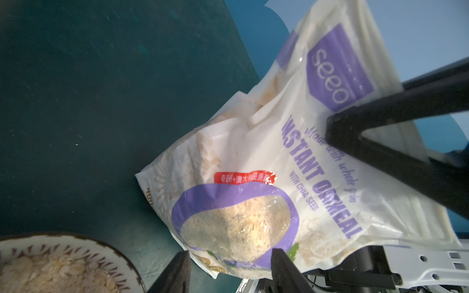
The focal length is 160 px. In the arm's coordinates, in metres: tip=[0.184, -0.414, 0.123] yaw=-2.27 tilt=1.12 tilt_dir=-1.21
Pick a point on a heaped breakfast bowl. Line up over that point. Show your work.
Heaped breakfast bowl: pixel (52, 263)
Spot straight below the gripper: (153, 247)
Gap right in the picture ≈ -0.072 m
Gap up in the picture ≈ -0.004 m
Picture right, in the arm's axes = (cos(yaw), sin(yaw)) = (cos(-2.27), sin(-2.27)) = (-0.644, -0.765)
Picture up, in the arm's axes = (-sin(yaw), cos(yaw)) = (0.765, -0.644)
Move = gap right · picture right + gap up · picture up = -0.072 · (-0.644, -0.765) + (-0.004) · (0.765, -0.644) = (0.043, 0.058) m
New position = tip + move = (0.184, -0.414) + (0.043, 0.058) = (0.227, -0.356) m
Length of the move = √(0.043² + 0.058²) = 0.072 m
Lined up to begin with (within 0.02 m)? 0.072 ≥ 0.02, so no
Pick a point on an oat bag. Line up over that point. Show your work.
Oat bag: pixel (250, 187)
Spot straight below the gripper: (153, 247)
Gap right in the picture ≈ 0.001 m
Gap up in the picture ≈ 0.033 m
Picture right, in the arm's axes = (cos(yaw), sin(yaw)) = (cos(-2.27), sin(-2.27)) = (-0.644, -0.765)
Picture up, in the arm's axes = (-sin(yaw), cos(yaw)) = (0.765, -0.644)
Move = gap right · picture right + gap up · picture up = 0.001 · (-0.644, -0.765) + 0.033 · (0.765, -0.644) = (0.025, -0.022) m
New position = tip + move = (0.184, -0.414) + (0.025, -0.022) = (0.209, -0.436) m
Length of the move = √(0.025² + (-0.022)²) = 0.033 m
Lined up to begin with (within 0.02 m)? 0.033 ≥ 0.02, so no
